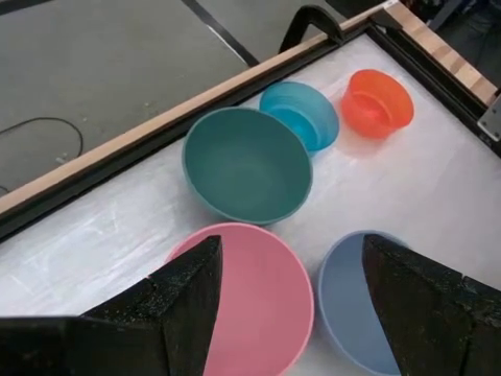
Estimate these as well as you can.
How far should you strafe to line up with the pink bowl at column 255, row 304? No need to be exact.
18 mm to the left
what's the forward distance to the pink bowl at column 255, row 304 from the fingertips along the approach axis
1. 125 mm
2. 206 mm
2
My hand camera: how far up or down to the pink bowl at column 255, row 304 from my aim?
1. 185 mm down
2. 185 mm up
1
